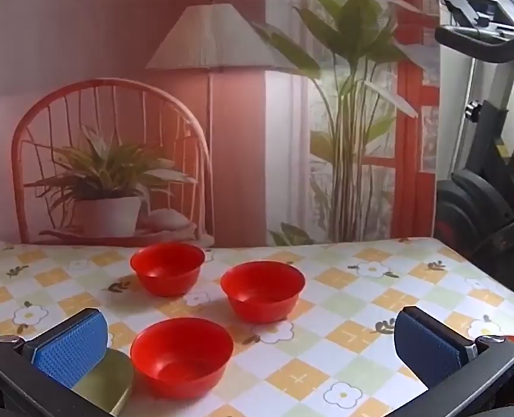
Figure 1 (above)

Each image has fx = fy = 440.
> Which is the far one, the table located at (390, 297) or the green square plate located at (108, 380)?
the table
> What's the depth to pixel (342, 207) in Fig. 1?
approx. 964 mm
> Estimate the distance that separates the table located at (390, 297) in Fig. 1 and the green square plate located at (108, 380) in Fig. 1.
approx. 423 mm
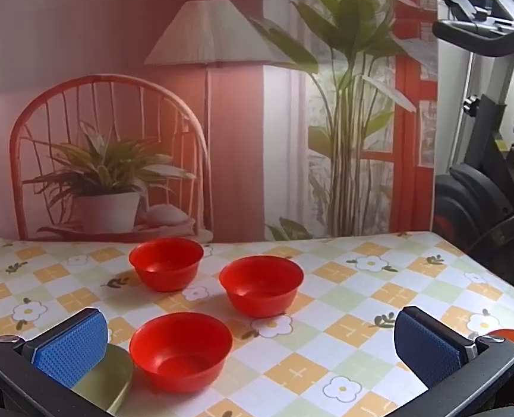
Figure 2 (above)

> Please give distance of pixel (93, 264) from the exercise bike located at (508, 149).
approx. 877 mm
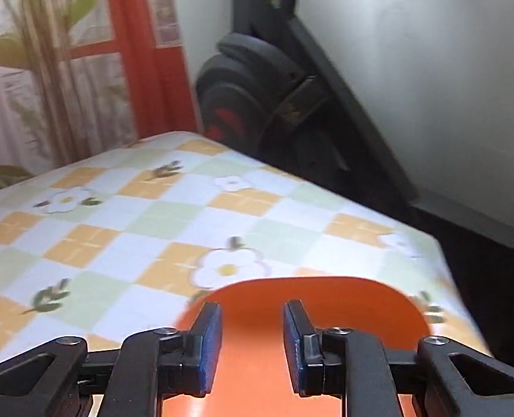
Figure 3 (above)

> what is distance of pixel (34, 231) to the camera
approx. 409 mm
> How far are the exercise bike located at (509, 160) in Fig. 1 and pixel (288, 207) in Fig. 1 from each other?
approx. 503 mm
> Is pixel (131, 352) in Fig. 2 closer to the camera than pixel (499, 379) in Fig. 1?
no
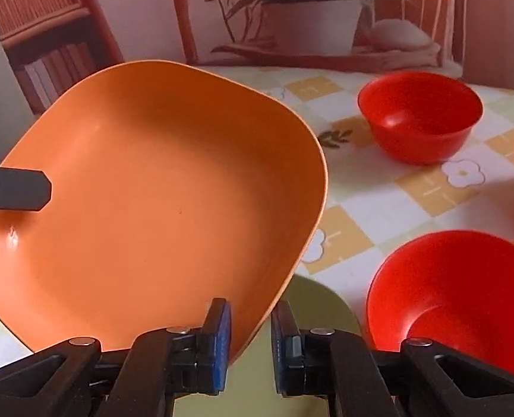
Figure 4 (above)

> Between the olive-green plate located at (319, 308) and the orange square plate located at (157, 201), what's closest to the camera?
the orange square plate
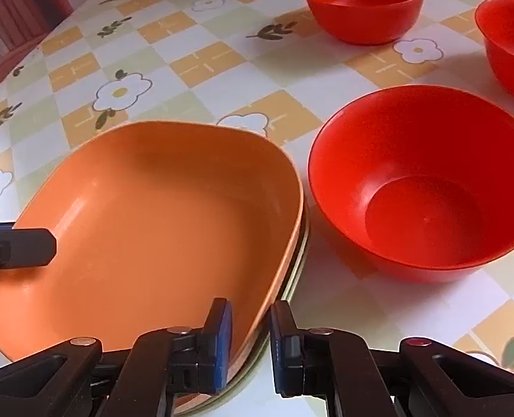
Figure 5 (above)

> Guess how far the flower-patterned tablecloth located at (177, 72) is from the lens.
approx. 386 mm
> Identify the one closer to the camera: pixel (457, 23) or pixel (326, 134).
pixel (326, 134)
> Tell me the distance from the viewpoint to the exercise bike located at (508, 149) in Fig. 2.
approx. 858 mm
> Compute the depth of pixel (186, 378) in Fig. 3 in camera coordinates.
approx. 90 mm
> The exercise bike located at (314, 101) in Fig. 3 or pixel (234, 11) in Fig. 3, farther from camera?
pixel (234, 11) in Fig. 3
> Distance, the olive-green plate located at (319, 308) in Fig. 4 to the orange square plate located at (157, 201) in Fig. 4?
approx. 134 mm
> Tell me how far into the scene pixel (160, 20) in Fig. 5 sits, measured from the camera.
approx. 470 mm
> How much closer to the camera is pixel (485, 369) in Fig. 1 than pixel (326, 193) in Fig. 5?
124 mm
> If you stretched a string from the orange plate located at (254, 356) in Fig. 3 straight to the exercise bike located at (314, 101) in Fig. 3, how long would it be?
approx. 456 mm
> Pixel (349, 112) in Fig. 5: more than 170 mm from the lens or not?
yes
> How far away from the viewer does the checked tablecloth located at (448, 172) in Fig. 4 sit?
approx. 378 mm
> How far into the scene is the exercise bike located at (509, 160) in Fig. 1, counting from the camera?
approx. 853 mm
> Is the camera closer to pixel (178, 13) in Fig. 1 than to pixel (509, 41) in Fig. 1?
no
